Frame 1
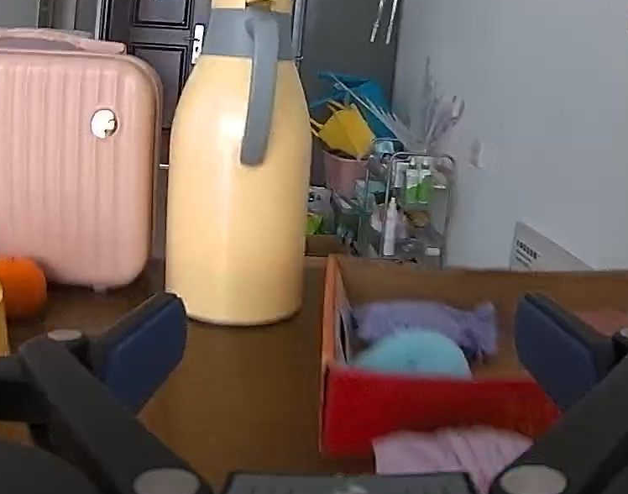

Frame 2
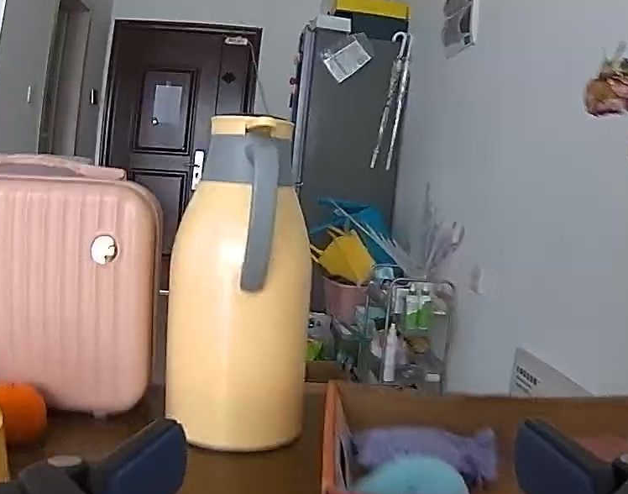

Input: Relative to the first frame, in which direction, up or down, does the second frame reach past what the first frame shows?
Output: up
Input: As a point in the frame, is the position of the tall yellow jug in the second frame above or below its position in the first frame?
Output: below
